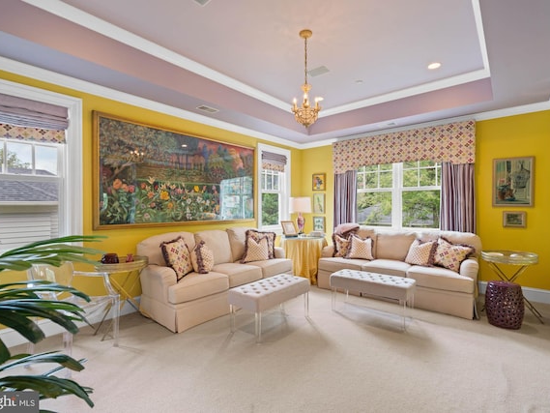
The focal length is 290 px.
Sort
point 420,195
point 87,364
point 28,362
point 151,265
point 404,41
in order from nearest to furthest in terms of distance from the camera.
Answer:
point 28,362
point 87,364
point 404,41
point 151,265
point 420,195

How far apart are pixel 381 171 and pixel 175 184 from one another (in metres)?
3.65

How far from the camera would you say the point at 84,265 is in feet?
11.0

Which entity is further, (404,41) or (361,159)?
(361,159)

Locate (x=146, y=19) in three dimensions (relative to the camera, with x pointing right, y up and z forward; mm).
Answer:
(-1193, 1734, 2743)

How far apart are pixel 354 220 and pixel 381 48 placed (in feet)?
10.5

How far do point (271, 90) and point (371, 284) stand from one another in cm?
305

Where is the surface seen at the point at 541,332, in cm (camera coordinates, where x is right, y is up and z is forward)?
(284, -134, 305)

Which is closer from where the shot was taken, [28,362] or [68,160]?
[28,362]

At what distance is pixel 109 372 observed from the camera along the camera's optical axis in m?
2.41

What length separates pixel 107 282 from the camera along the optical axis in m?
3.06

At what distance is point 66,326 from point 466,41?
3.91m

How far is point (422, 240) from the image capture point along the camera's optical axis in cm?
438

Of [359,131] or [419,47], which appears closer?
[419,47]

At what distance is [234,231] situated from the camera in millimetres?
4672

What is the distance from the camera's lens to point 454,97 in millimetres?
3933

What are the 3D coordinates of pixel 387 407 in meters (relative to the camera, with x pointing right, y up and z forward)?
(0.77, -1.37, 1.98)

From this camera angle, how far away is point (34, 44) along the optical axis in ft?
8.16

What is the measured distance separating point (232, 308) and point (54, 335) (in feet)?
6.01

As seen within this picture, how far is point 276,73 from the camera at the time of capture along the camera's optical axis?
3.80 m

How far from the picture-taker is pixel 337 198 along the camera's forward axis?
5837 millimetres

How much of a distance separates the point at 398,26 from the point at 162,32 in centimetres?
231

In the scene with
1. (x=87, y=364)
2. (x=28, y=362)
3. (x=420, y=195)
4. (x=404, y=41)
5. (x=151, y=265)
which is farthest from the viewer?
(x=420, y=195)
